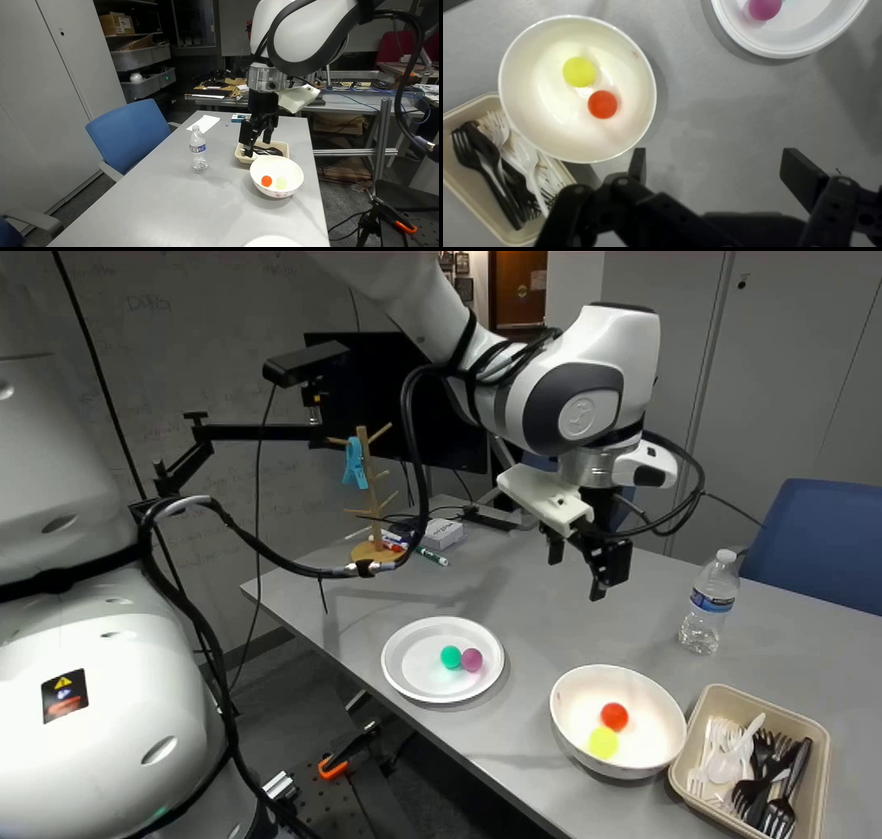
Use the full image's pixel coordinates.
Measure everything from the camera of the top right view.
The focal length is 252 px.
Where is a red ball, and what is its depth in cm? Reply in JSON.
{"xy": [602, 104], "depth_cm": 34.1}
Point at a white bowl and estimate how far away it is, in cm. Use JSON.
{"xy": [529, 137], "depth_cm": 31.2}
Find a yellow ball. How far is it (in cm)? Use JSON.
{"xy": [579, 71], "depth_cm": 32.3}
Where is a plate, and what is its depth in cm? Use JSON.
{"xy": [772, 53], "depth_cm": 34.4}
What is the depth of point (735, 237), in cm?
8.3
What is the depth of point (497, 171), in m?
0.37
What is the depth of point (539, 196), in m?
0.38
